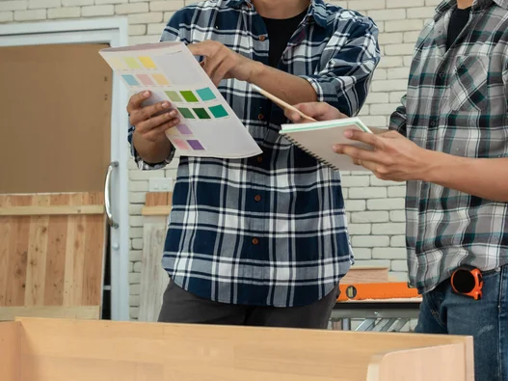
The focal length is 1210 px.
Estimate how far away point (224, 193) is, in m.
2.573
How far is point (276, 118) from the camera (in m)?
2.621
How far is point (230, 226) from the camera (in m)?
2.565
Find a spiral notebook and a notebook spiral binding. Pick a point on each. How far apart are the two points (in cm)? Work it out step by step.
Spiral notebook: at (326, 140), depth: about 229.1 cm
Notebook spiral binding: at (309, 151), depth: about 242.5 cm
Difference in the image plane: about 3.4 cm
Depth difference = 242.5 - 229.1 = 13.4 cm
Distance = sqrt(difference in the image plane^2 + depth difference^2) = sqrt(3.4^2 + 13.4^2) = 13.8 cm
